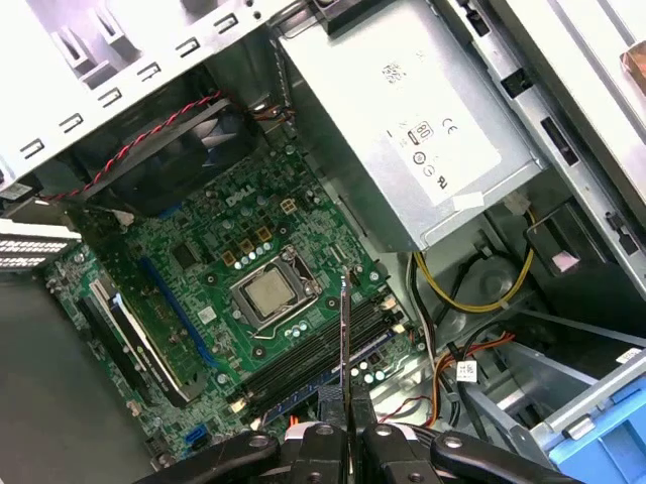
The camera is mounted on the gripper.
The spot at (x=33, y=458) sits 0.24 m from the camera.
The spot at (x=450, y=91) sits 0.21 m from the camera.
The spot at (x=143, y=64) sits 0.19 m from the camera.
